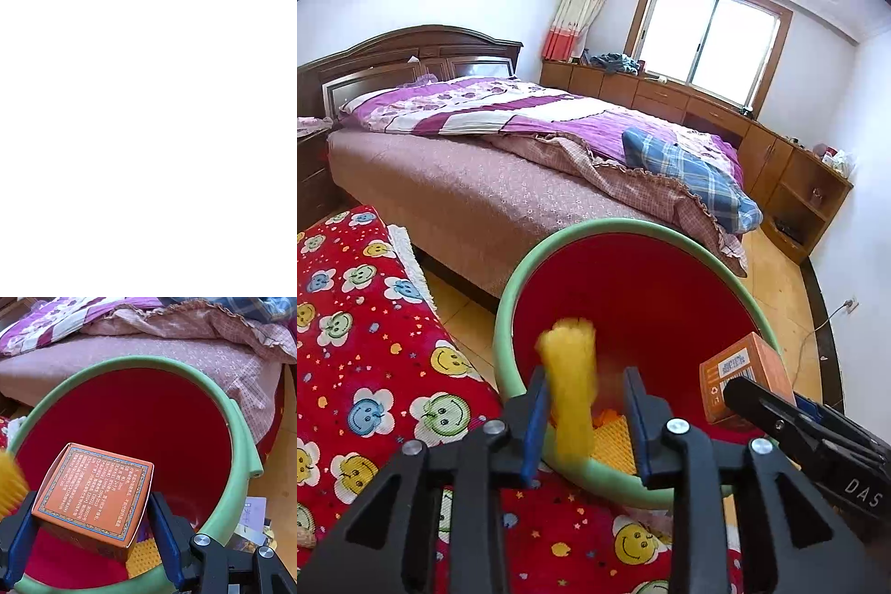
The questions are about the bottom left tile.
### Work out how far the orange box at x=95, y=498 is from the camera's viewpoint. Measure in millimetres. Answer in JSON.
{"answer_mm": 97}

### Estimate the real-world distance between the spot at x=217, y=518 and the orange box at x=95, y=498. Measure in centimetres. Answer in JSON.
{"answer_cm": 6.4}

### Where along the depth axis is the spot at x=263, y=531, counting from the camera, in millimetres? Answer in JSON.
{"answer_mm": 328}

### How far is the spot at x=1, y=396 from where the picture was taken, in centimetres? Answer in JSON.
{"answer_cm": 154.0}

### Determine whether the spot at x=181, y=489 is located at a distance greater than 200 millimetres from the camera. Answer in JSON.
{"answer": true}

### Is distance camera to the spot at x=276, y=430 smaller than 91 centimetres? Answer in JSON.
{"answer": true}

